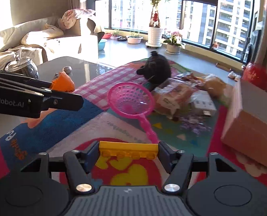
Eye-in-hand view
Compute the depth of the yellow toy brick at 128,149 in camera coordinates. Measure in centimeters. ~12.1 centimeters
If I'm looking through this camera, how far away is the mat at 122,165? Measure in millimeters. ~190 millimeters
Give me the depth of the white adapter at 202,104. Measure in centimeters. ~28.6 centimeters
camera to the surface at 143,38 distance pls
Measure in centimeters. ~303.3 centimeters
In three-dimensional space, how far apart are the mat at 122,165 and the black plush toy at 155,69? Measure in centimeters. ~22.9 centimeters
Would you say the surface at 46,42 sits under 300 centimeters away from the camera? yes
